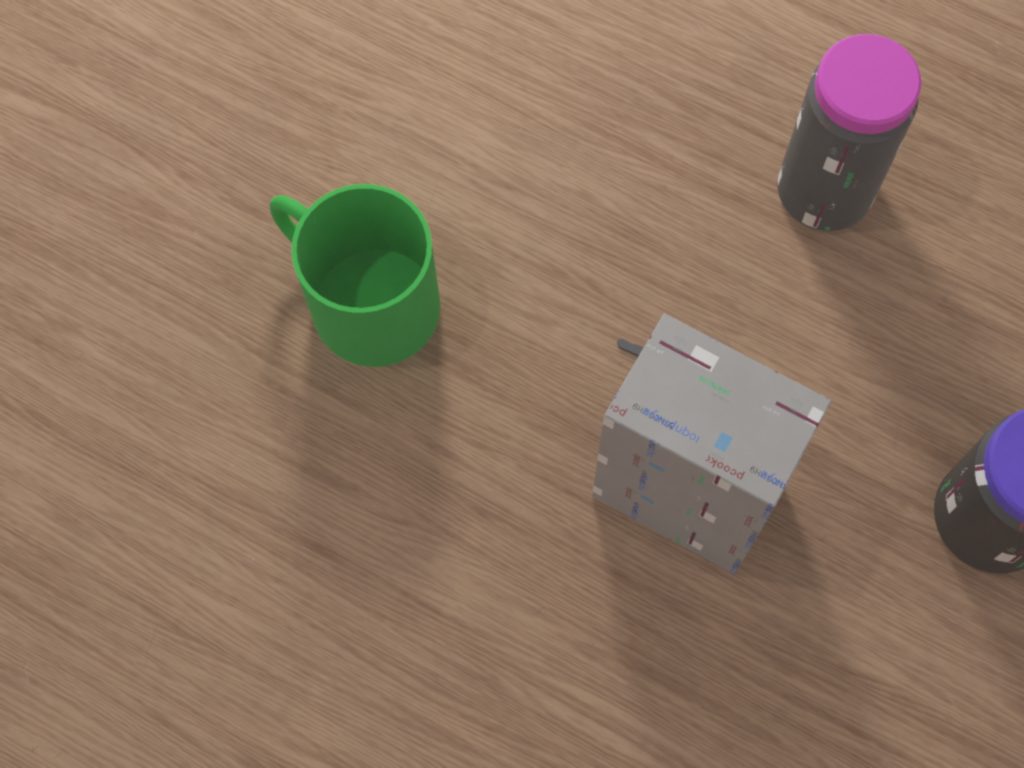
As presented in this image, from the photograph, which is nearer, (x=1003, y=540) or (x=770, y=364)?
(x=1003, y=540)

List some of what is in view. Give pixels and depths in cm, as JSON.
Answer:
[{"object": "box", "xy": [703, 442], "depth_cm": 81.6}]

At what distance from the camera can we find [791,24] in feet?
3.575

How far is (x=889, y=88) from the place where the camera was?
90.4 centimetres

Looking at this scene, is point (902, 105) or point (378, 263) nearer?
point (902, 105)

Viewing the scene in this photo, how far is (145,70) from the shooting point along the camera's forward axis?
1.083 m

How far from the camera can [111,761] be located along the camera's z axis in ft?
3.048

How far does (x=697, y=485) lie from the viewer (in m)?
0.842

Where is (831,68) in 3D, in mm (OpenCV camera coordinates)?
(187, -185, 909)

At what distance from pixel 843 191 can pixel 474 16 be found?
297mm

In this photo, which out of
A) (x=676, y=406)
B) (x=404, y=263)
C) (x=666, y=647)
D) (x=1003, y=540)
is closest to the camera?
(x=676, y=406)

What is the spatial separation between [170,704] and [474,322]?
1.009 feet

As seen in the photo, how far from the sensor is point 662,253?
103.4cm

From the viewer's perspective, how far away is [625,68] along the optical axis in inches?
42.50

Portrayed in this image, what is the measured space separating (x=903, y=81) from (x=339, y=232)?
0.359 metres

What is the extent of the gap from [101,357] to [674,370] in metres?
0.400

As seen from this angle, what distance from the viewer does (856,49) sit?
2.994 ft

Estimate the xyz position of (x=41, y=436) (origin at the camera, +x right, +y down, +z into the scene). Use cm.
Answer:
(-30.2, 3.4, 99.6)
